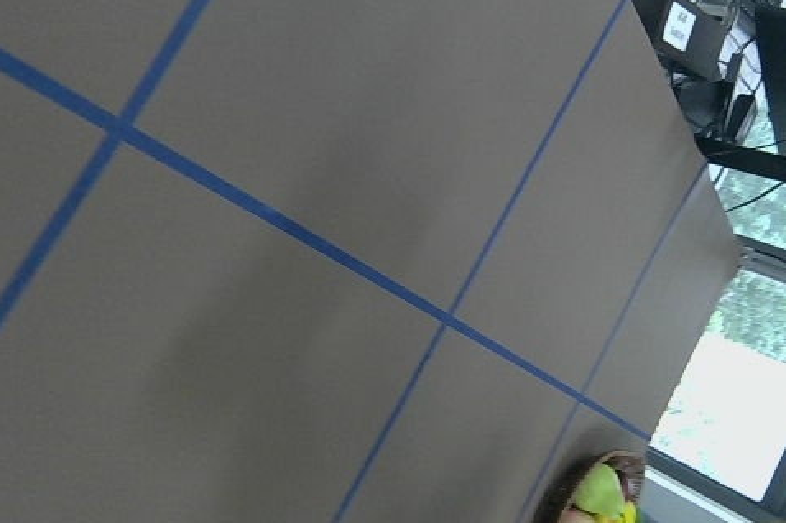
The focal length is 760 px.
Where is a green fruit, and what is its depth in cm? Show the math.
Pixel: (597, 495)
Opposite edges: (593, 511), (614, 470)
Size in the image = sqrt((614 - 593)**2 + (511 - 470)**2) = 46 px
Real size ~ 6.7 cm
Distance = focal length * real size / size in the image = 760 * 6.7 / 46 = 110.7 cm
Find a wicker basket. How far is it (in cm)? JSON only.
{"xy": [625, 462], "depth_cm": 124.2}
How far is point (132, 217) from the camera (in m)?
0.46
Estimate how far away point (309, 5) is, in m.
0.51
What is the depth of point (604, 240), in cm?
98.3
